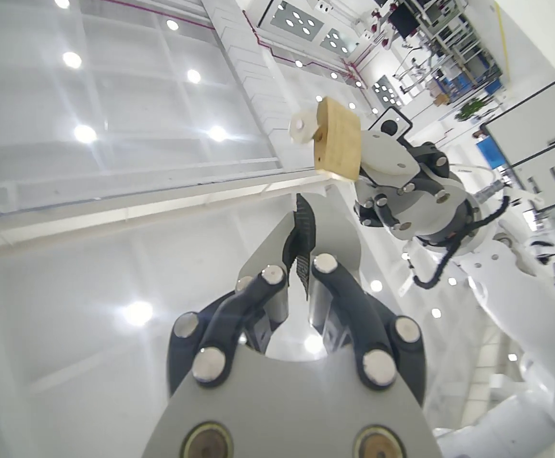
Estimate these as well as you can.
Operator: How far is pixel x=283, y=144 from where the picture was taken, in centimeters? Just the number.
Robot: 361.6
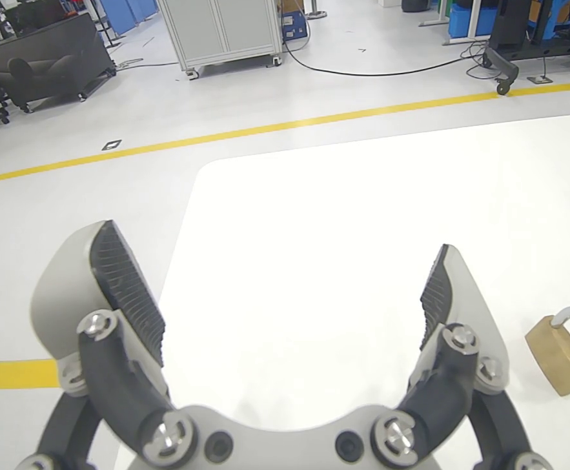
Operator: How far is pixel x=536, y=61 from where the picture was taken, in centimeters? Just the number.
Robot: 200.1
